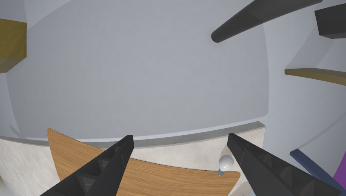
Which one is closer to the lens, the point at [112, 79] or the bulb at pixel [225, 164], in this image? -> It's the bulb at pixel [225, 164].
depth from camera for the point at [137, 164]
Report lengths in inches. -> Estimated at 8.5 in.
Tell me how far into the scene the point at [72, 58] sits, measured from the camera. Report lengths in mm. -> Somewhere near 897 mm.
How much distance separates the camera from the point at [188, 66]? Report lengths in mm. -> The point at [188, 66] sits about 929 mm away.
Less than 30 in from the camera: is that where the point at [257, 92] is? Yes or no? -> no
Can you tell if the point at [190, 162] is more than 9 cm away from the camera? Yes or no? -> yes
